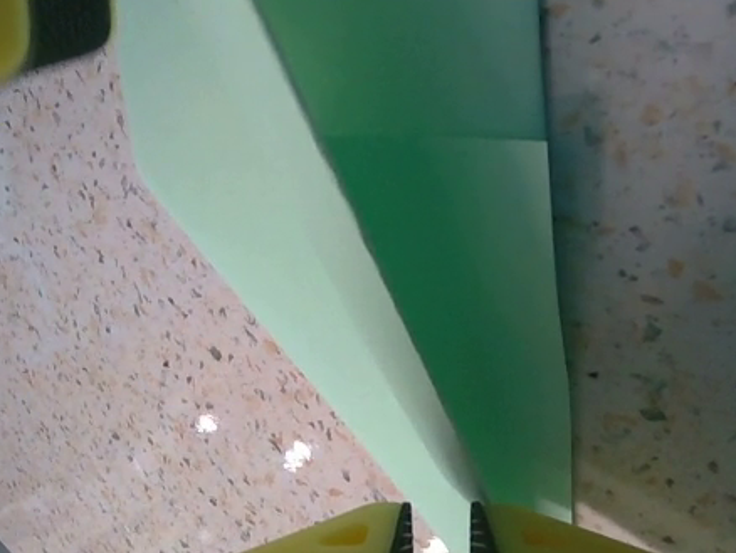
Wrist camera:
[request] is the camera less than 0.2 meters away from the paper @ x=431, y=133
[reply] Yes
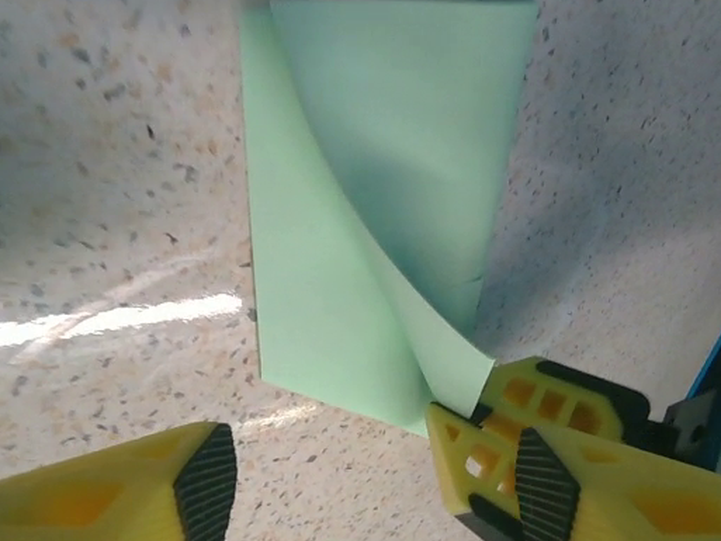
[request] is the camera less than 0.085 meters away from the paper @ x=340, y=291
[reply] No
